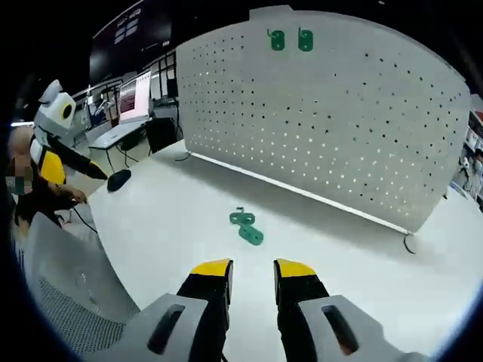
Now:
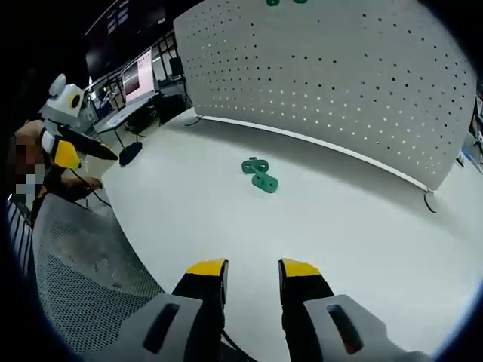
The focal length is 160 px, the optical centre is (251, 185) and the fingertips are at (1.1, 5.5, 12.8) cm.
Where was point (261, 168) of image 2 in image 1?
[247, 221]
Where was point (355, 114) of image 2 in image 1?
[342, 169]
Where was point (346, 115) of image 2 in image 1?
[333, 170]
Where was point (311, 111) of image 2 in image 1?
[300, 164]
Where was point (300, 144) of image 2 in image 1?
[286, 195]
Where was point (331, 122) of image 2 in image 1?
[318, 175]
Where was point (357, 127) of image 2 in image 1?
[343, 181]
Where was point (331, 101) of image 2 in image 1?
[320, 156]
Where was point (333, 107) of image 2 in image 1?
[322, 162]
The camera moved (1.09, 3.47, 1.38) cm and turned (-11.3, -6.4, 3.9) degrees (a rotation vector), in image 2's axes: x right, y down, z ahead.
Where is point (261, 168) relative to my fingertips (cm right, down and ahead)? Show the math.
Match in image 1: (247, 221)
Lens distortion: small
Without the rotation = (247, 221) rotated by (11.3, 6.4, -3.9) degrees = (266, 189)
Disparity in y = 189 - 168 = 21 px
Pixels from centre = 189 - 185 = 4 px
Depth = (focal length · move down - pixels from centre · move ahead) / disparity = (160 · 3.47 - 4 · 1.38) / 21 = (555.2 - 5.52) / 21 = 549.68 / 21 = 26.2 cm
Right of the camera = (x - centre x) · depth / focal length = (261 - 251) · 26.2 / 160 = 1.6 cm
Down from the camera = (y - centre y) · depth / focal length = (168 - 185) · 26.2 / 160 = -2.8 cm
From the fingertips = (right, down, depth) - fingertips = (1.6, -2.8, 26.2) - (1.1, 5.5, 12.8) = (0.5, -8.3, 13.4) cm
Would closing now pinch that exact spot? no
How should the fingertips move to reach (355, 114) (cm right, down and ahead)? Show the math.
Match in image 1: (342, 169)
Lens distortion: too large to triangulate
Depth by eye ≈ 21.9 cm
Right of the camera ≈ 18.6 cm
Down from the camera ≈ -12.7 cm
From the fingertips = (right, down, depth) - fingertips = (18.6, -12.7, 21.9) - (1.1, 5.5, 12.8) = (17.5, -18.2, 9.1) cm
Would closing now pinch that exact spot? no
